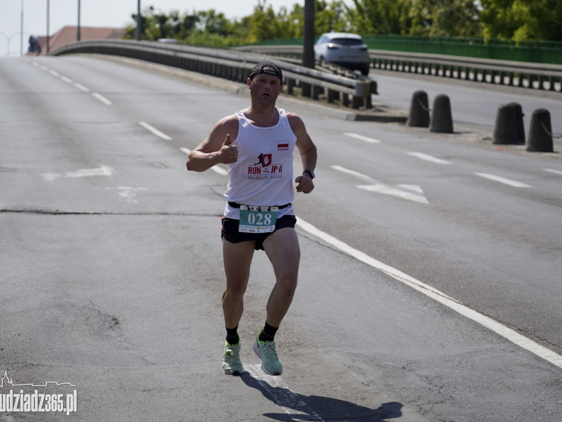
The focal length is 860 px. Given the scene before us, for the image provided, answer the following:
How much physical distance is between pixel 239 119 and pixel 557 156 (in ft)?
43.7

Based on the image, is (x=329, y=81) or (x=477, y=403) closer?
(x=477, y=403)

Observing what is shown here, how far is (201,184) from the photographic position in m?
13.1

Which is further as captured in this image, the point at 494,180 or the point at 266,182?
the point at 494,180

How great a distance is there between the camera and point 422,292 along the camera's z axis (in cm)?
754

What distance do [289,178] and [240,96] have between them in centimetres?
2296

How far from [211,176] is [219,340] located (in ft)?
25.9

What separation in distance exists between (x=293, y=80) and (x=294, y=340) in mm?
23071

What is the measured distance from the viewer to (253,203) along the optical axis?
5488 mm

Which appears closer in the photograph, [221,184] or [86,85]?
[221,184]

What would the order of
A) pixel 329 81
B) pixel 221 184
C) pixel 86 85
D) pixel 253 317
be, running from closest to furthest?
pixel 253 317
pixel 221 184
pixel 329 81
pixel 86 85

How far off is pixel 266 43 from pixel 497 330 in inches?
2357

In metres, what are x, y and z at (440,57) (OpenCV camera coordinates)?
(7.56, -7.28, 40.61)

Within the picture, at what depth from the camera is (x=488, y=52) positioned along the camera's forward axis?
4079 cm

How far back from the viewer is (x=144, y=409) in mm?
4978

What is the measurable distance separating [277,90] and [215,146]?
535 mm

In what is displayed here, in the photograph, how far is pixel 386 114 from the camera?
23.8 metres

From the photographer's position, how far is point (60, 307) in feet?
22.8

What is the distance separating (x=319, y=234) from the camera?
32.4ft

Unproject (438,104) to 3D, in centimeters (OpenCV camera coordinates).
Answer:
(383, -258, 2082)

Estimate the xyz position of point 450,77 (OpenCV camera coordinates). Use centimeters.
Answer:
(805, -636, 4072)

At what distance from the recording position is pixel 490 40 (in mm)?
47949

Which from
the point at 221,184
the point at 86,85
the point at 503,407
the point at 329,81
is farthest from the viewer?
the point at 86,85
